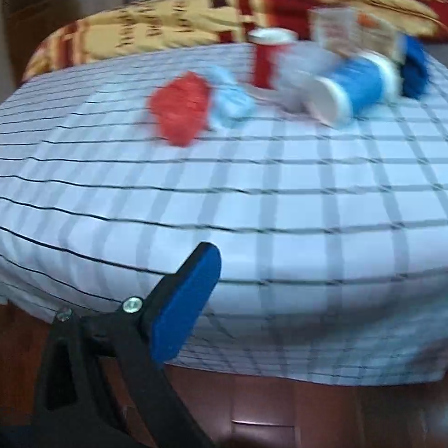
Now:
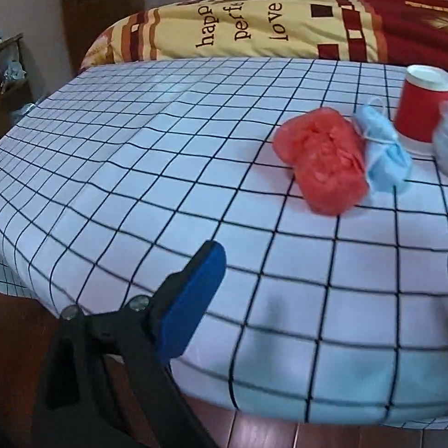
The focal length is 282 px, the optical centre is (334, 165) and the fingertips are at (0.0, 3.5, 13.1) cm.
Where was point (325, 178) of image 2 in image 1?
[174, 118]
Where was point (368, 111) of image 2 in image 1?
[215, 67]
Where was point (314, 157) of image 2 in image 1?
[168, 104]
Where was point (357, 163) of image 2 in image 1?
[199, 105]
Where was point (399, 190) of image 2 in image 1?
[239, 124]
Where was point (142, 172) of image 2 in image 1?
[64, 143]
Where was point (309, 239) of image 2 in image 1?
[161, 163]
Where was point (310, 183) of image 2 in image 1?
[165, 124]
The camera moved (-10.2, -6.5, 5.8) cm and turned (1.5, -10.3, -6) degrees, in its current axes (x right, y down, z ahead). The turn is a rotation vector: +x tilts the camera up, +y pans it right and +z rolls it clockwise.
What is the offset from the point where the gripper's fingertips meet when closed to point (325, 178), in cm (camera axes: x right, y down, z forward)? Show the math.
Same point in image 1: (174, 118)
Lens distortion: too large to triangulate
Estimated depth ≈ 20.4 cm
Right of the camera = (x - centre x) × depth / focal length = (325 - 334) × 20.4 / 282 = -0.7 cm
Down from the camera = (y - centre y) × depth / focal length = (178 - 165) × 20.4 / 282 = 0.9 cm
Offset = (right, down, depth) - fingertips = (-0.7, 0.9, 20.4) - (0.0, 3.5, 13.1) = (-0.7, -2.6, 7.3) cm
Between the fingers? no
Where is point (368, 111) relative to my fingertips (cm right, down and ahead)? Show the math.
Same point in image 1: (215, 67)
Lens distortion: too large to triangulate
Estimated depth ≈ 24.3 cm
Right of the camera = (x - centre x) × depth / focal length = (368 - 334) × 24.3 / 282 = 2.9 cm
Down from the camera = (y - centre y) × depth / focal length = (111 - 165) × 24.3 / 282 = -4.7 cm
Offset = (right, down, depth) - fingertips = (2.9, -4.7, 24.3) - (0.0, 3.5, 13.1) = (2.9, -8.2, 11.2) cm
Between the fingers? no
